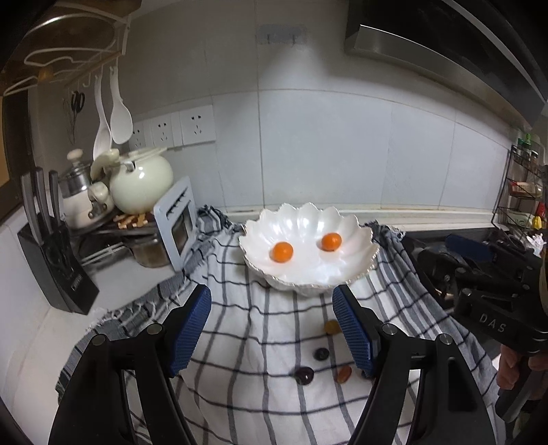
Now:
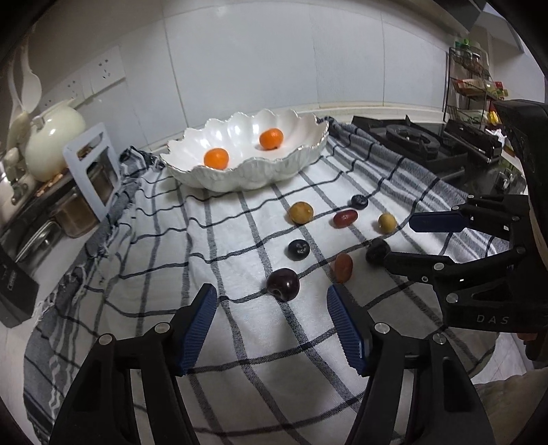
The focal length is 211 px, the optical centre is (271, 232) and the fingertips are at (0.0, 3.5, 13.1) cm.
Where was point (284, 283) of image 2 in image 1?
[304, 376]
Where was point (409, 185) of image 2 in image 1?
[422, 316]
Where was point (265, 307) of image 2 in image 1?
[288, 384]
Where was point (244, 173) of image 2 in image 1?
[301, 288]
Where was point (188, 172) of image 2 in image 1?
[259, 271]
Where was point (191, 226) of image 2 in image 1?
[253, 312]
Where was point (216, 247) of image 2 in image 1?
[268, 333]
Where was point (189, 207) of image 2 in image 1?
[254, 293]
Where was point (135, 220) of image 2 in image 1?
[206, 282]
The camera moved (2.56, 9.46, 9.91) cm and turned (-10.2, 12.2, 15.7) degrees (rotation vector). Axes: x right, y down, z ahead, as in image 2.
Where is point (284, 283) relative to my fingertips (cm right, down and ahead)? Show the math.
Same point in image 1: (304, 376)
Lens distortion: too large to triangulate
Estimated depth ≈ 16.9 cm
Right of the camera = (x - centre x) · depth / focal length = (284 - 271) · 16.9 / 211 = 1.0 cm
Down from the camera = (y - centre y) · depth / focal length = (283 - 232) · 16.9 / 211 = 4.1 cm
Offset = (right, down, depth) - fingertips = (1.0, 4.1, 16.9) - (0.0, 3.5, 13.1) = (1.0, 0.6, 3.8) cm
If I closed now, would that point be between the fingertips? no
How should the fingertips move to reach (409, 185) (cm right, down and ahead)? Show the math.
Same point in image 1: (422, 316)
Lens distortion: too large to triangulate
Estimated depth ≈ 25.7 cm
Right of the camera ≈ 20.4 cm
Down from the camera ≈ -6.9 cm
Offset = (right, down, depth) - fingertips = (20.4, -6.9, 25.7) - (0.0, 3.5, 13.1) = (20.4, -10.4, 12.6) cm
If I closed now, would that point be between the fingertips? no
